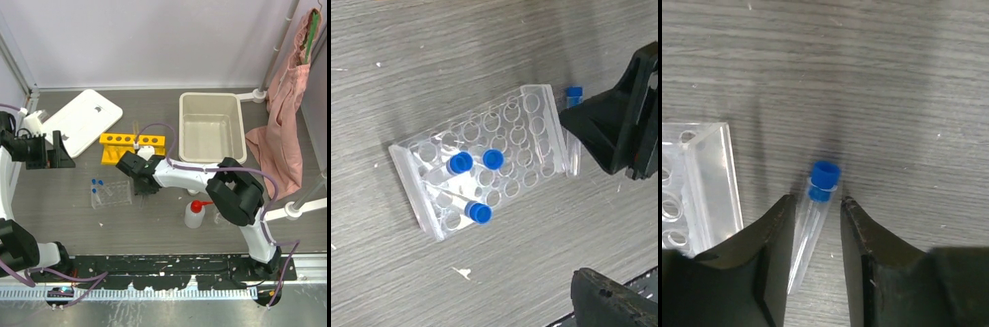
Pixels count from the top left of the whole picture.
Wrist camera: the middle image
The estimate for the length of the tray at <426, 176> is 13.6 cm.
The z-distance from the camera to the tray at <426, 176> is 31.4 cm.
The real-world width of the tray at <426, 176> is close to 7.9 cm.
